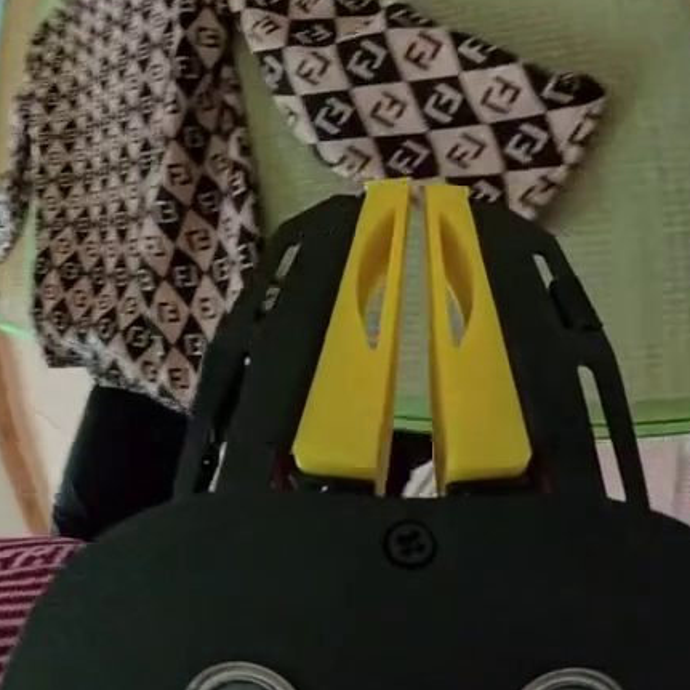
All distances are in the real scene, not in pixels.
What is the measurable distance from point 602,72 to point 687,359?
0.678 feet

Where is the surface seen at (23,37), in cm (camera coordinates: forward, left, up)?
(70.6, 76.7, 60.1)

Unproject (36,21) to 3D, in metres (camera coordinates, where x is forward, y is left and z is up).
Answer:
(0.661, 0.700, 0.604)

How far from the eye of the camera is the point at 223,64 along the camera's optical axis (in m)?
0.370

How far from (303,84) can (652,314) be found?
1.010 feet

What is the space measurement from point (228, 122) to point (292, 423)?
38.9 cm

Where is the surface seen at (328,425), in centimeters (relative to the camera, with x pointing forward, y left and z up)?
(7.3, 0.3, -1.3)

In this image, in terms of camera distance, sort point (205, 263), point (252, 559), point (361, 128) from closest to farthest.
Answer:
point (252, 559) < point (361, 128) < point (205, 263)

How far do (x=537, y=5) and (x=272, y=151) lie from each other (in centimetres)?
25.9

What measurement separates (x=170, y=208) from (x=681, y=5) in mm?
451

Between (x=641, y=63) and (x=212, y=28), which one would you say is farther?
(x=212, y=28)

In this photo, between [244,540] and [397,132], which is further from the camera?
[397,132]

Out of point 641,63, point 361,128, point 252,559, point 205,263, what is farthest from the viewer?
point 205,263

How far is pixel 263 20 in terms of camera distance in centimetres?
30.2

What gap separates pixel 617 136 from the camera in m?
0.235

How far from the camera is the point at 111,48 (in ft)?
1.593

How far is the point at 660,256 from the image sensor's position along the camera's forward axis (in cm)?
24.3

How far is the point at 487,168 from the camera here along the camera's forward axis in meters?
0.265

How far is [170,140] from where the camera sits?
36.7 cm

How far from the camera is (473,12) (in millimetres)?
260

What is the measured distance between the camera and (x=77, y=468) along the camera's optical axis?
0.491 m

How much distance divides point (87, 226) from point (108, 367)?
0.204 metres

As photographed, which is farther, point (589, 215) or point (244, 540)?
point (589, 215)
